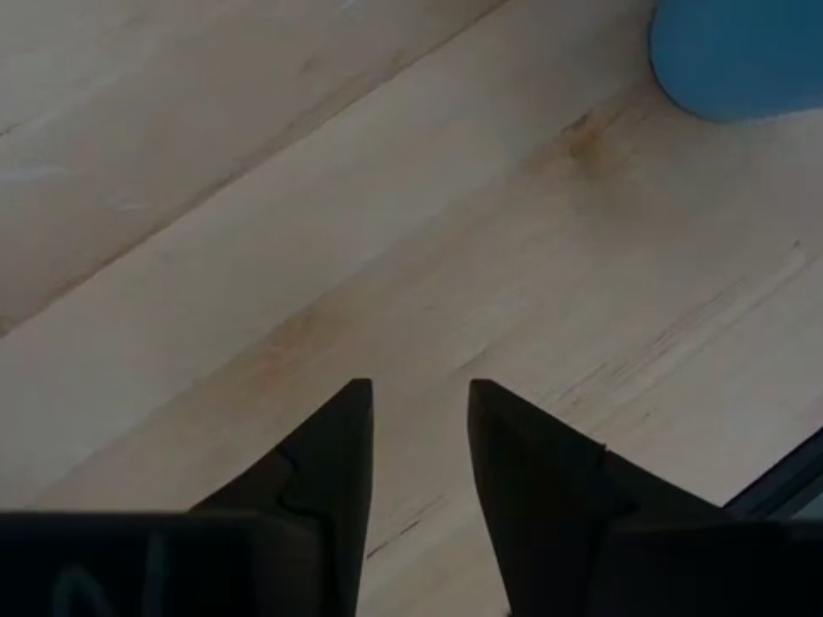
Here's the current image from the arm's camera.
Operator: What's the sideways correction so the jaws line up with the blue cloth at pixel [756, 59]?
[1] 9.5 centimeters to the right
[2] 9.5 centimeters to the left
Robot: 1
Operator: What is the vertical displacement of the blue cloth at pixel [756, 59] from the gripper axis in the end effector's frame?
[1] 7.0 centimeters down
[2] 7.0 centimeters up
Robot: 2
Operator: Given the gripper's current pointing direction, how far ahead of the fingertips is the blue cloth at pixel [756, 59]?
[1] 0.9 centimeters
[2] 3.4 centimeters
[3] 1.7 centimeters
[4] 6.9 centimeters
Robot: 4
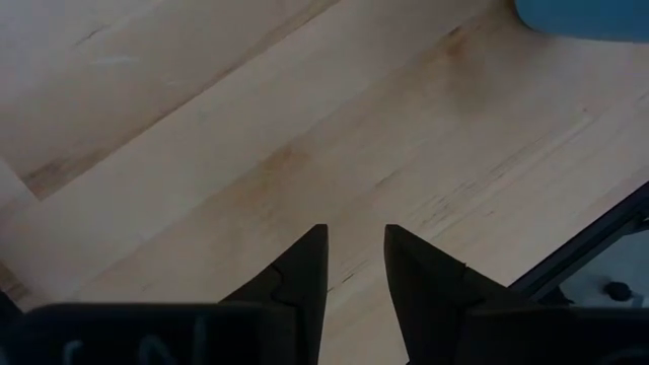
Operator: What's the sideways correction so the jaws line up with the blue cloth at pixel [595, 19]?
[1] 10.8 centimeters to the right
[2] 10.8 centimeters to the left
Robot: 1
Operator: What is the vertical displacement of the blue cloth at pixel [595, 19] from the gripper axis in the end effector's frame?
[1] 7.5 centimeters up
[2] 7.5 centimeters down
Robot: 1
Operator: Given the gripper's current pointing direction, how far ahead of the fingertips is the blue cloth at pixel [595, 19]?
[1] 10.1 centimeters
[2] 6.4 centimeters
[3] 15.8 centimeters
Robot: 2
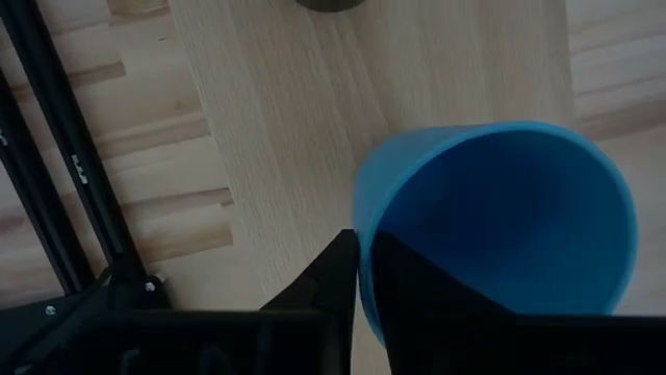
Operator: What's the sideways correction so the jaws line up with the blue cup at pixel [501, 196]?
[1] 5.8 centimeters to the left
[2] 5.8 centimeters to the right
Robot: 2
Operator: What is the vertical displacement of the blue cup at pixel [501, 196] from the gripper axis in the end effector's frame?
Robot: 0.6 centimeters up
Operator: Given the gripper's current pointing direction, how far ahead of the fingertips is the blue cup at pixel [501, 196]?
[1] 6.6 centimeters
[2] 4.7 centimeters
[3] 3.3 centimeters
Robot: 3
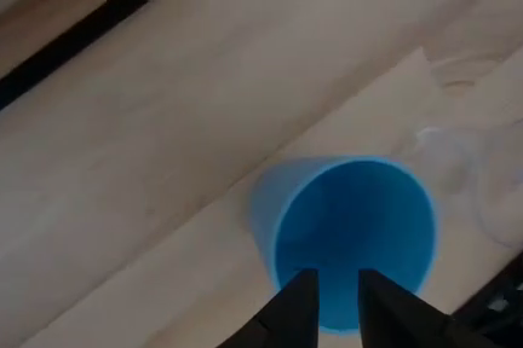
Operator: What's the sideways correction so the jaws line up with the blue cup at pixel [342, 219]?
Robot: 1.3 centimeters to the right
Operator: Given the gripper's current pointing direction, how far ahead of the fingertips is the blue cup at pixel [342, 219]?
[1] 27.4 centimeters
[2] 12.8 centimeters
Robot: 2
